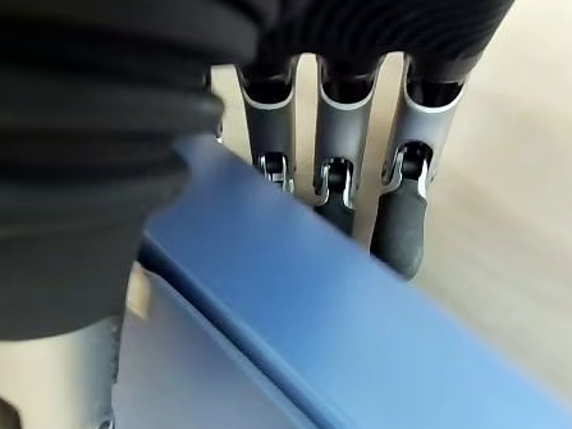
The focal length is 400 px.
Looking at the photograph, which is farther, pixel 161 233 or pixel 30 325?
pixel 161 233

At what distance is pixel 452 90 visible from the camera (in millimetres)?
124

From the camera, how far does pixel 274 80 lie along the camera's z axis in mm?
132

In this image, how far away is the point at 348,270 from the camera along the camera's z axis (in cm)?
9.9

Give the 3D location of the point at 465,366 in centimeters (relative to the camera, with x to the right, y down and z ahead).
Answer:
(3.9, 3.4, 8.9)

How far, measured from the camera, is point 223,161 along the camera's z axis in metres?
0.122

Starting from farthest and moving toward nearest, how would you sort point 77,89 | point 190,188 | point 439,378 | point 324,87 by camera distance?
point 324,87, point 190,188, point 439,378, point 77,89

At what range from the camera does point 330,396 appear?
0.253 feet

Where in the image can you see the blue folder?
[376,405]

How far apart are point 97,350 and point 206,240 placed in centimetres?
3.6

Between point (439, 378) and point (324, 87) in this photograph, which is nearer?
point (439, 378)

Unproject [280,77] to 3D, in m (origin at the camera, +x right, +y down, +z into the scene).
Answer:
(-0.002, -0.043, 0.132)

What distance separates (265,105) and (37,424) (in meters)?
0.112

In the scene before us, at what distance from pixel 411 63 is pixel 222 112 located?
67 mm

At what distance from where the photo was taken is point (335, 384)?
79 millimetres

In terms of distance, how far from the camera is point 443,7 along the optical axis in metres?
0.080

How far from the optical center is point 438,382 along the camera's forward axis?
8.5 cm

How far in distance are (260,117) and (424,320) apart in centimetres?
8.8
